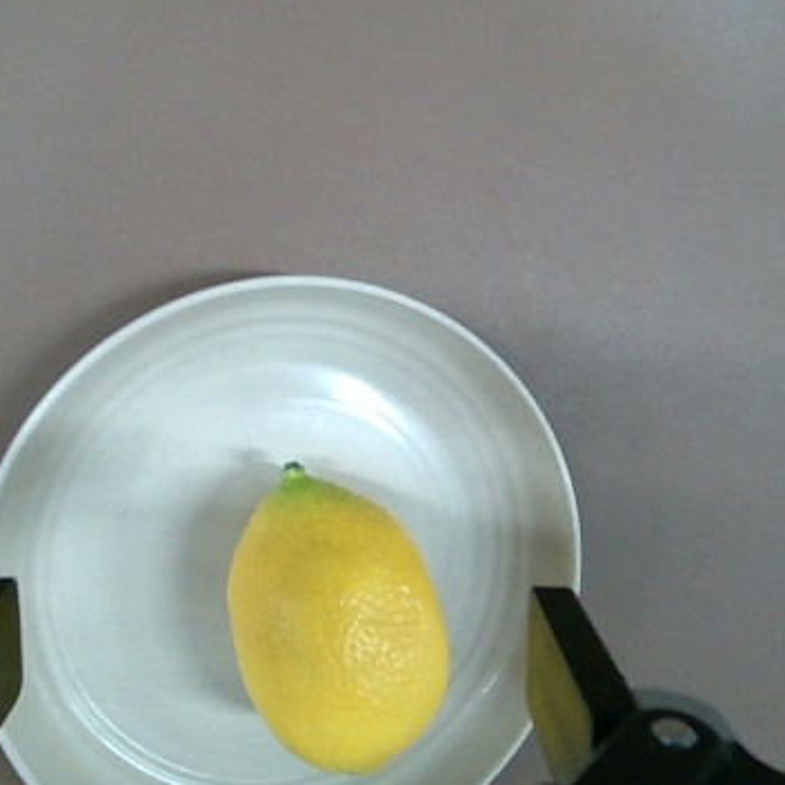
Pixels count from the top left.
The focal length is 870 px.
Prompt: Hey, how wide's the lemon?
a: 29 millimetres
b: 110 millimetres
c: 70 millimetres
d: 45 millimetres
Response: c

